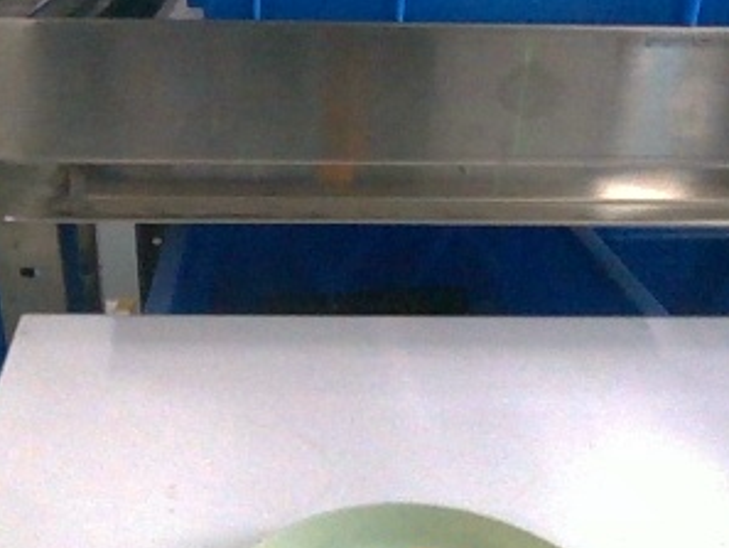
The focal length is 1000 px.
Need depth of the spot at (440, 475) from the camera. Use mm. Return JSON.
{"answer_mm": 463}
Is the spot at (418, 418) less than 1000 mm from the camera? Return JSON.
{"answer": true}
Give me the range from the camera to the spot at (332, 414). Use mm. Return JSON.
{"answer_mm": 493}
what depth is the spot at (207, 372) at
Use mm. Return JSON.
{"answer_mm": 515}
